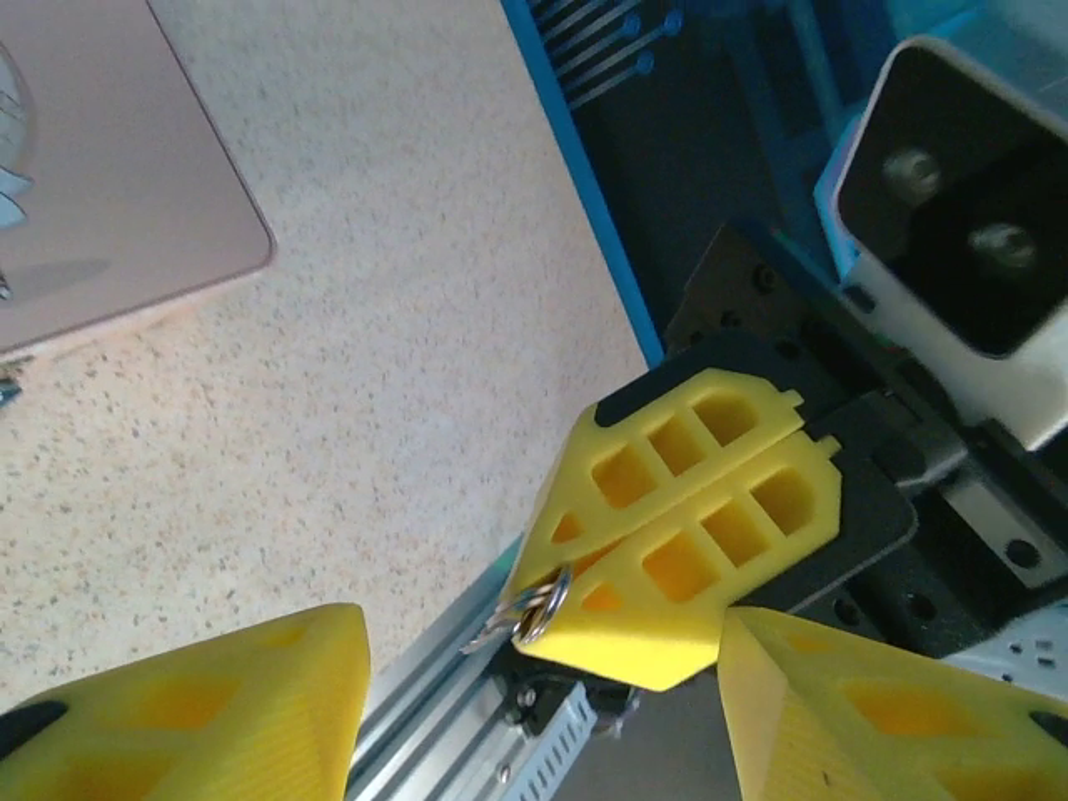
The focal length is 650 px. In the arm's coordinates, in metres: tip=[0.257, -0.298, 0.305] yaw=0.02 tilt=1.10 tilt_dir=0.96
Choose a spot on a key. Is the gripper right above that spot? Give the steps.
Key: pixel (528, 614)
Spot straight below the gripper: (26, 620)
Offset right in the picture ≈ 0.013 m
Offset up in the picture ≈ 0.004 m
Picture right, in the arm's axes = (cos(yaw), sin(yaw)) = (cos(0.02), sin(0.02)) = (1.000, 0.020)
Picture up, in the arm's axes = (-sin(yaw), cos(yaw)) = (-0.020, 1.000)
Move = offset right * picture right + offset up * picture up = 0.013 * (1.000, 0.020) + 0.004 * (-0.020, 1.000) = (0.013, 0.004) m
New position = tip + move = (0.257, -0.298) + (0.013, 0.004) = (0.270, -0.294) m
Length of the move = sqrt(0.013^2 + 0.004^2) = 0.014 m
Lined up (within 0.02 m)? 0.014 < 0.02, so yes
